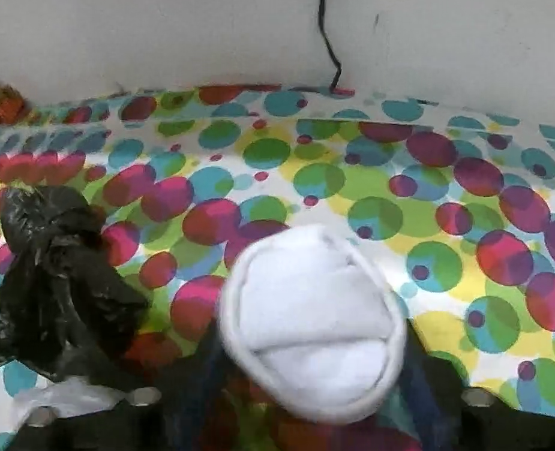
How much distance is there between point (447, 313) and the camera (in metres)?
0.128

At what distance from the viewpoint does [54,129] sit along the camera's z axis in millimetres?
244

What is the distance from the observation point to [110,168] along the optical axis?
0.202 metres

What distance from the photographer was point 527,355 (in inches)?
4.38

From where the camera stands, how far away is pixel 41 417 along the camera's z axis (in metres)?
0.065

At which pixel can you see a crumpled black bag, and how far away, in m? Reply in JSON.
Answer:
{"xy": [59, 285], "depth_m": 0.105}

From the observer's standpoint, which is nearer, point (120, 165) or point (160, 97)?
point (120, 165)

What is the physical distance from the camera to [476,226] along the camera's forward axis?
0.492ft

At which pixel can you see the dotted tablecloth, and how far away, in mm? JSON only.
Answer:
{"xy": [496, 268], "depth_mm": 136}

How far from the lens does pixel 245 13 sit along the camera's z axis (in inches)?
7.58

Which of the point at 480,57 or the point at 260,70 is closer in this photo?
the point at 480,57

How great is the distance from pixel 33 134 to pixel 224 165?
0.606ft

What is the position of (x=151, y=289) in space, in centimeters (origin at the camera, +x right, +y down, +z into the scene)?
(-5.4, 2.7, 15.0)

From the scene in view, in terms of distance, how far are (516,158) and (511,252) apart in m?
0.067

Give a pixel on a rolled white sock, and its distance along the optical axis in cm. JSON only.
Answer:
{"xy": [310, 322], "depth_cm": 8.9}

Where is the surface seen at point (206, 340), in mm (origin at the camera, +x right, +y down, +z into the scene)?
(-21, 33, 101)

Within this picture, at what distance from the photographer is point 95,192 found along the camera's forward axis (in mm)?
192

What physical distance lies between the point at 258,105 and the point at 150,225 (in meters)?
0.098

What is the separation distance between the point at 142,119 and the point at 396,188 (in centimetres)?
16.7

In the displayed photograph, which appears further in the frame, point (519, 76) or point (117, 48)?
point (117, 48)
